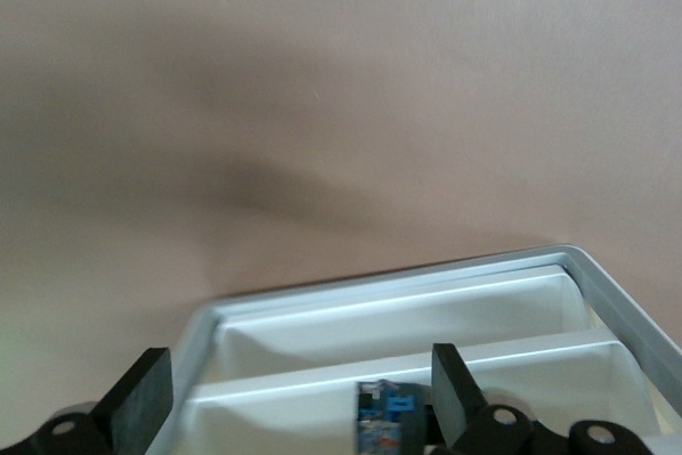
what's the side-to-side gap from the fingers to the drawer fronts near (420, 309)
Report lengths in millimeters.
Right: 74 mm
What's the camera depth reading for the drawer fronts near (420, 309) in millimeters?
About 319 mm
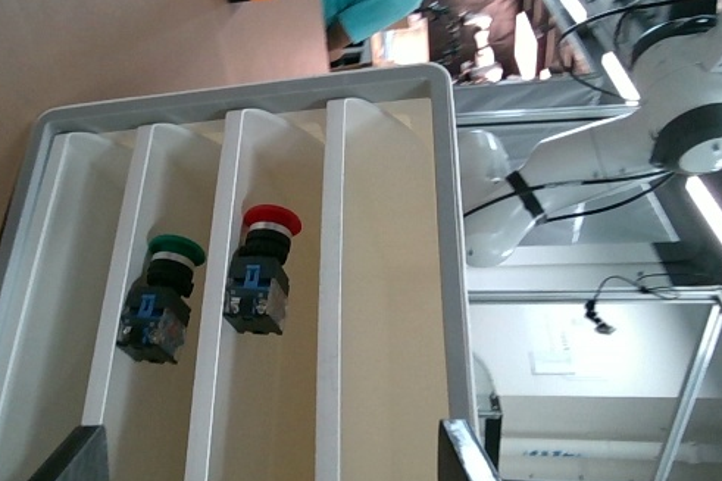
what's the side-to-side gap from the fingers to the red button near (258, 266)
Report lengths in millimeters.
Left: 22 mm
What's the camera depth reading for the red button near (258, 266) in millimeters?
About 338 mm
